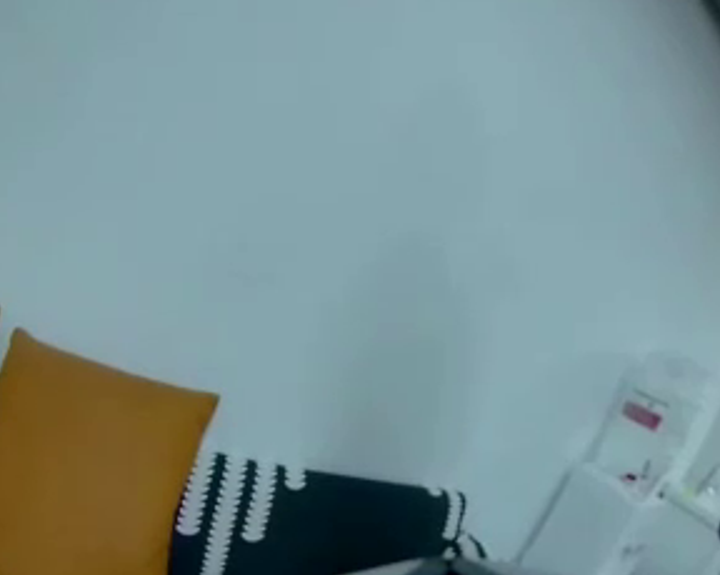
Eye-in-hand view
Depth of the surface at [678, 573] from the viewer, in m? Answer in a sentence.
The estimated depth of the surface at [678, 573] from the camera is 1.130 m.
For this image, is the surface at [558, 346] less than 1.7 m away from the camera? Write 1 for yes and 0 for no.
1
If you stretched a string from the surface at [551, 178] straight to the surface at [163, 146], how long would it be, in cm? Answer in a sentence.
The vector from the surface at [551, 178] to the surface at [163, 146] has a length of 90.7 cm.
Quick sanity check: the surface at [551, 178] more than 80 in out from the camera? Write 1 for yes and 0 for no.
0
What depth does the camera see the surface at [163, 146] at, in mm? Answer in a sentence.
Measured from the camera, the surface at [163, 146] is 691 mm away.
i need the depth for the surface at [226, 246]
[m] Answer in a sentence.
Relative to the camera, the surface at [226, 246] sits at a depth of 0.744 m.
